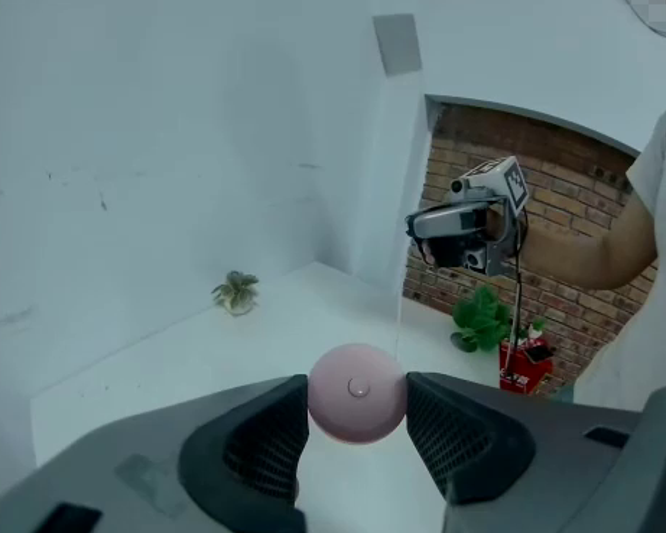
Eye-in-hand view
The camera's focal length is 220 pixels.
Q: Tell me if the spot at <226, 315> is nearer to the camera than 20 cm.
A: no
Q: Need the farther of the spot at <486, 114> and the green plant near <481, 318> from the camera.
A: the spot at <486, 114>
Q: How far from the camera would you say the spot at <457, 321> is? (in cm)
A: 45.6 cm
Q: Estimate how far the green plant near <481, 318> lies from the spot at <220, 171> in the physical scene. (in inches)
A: 23.9 in
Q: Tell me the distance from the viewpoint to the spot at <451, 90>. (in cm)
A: 59.9 cm
